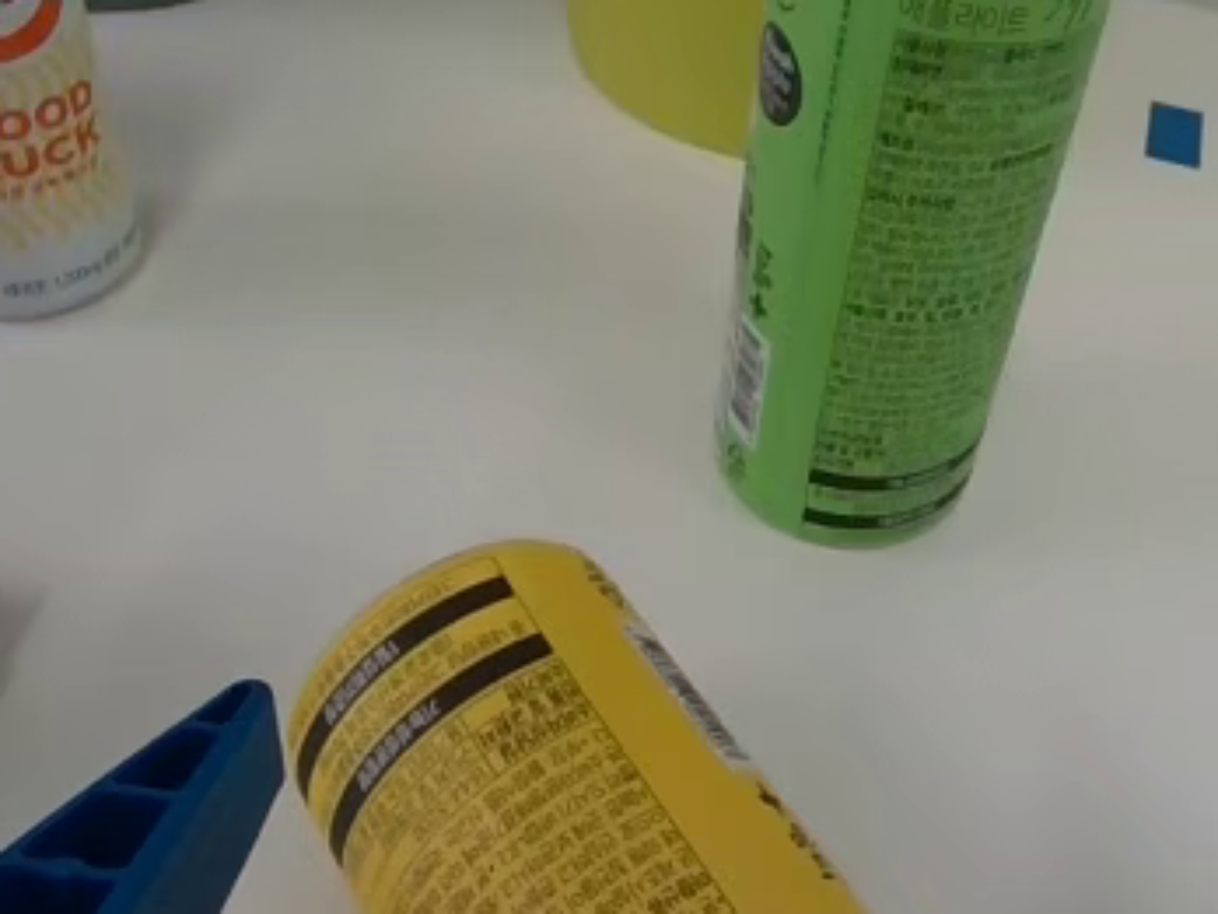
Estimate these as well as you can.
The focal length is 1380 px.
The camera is 25.1 cm above the table.
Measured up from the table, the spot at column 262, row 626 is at 0.0 cm.
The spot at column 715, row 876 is 6.3 cm above the table.
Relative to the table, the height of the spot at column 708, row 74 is 2.8 cm.
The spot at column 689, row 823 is 6.3 cm above the table.
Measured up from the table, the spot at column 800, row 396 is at 4.7 cm.
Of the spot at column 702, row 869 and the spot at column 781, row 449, the spot at column 702, row 869 is higher.
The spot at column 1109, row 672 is 0.0 cm above the table.
